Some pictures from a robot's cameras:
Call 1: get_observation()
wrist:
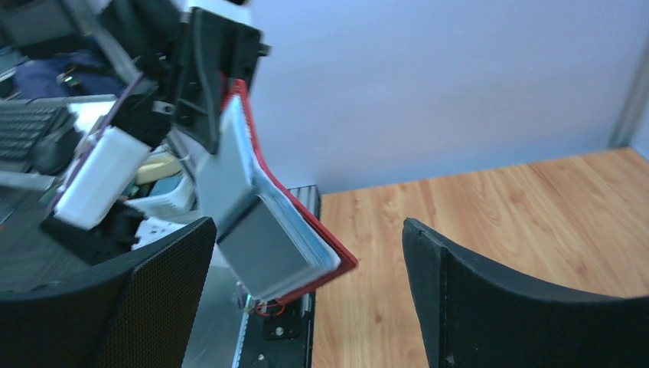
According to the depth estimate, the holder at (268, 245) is 21.2cm from the camera.
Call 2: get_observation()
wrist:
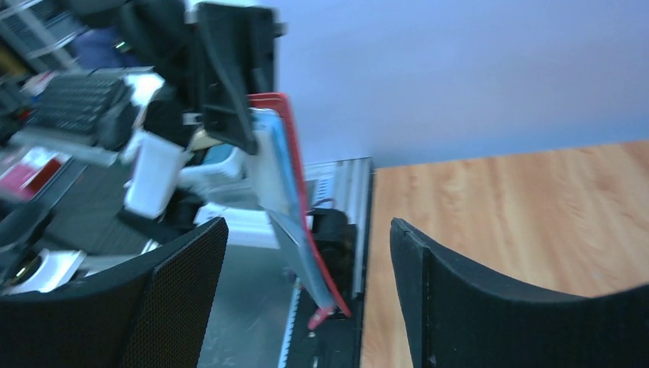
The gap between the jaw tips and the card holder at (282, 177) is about 5.3cm.
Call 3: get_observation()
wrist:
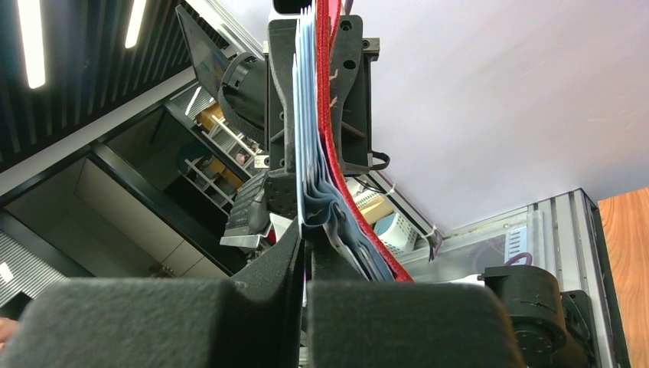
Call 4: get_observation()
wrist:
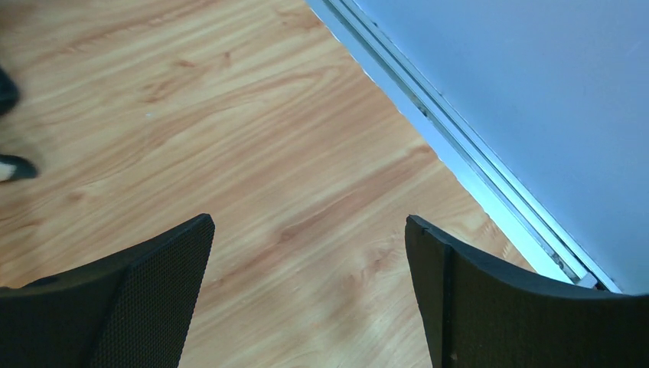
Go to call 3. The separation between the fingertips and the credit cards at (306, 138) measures 5.4cm.
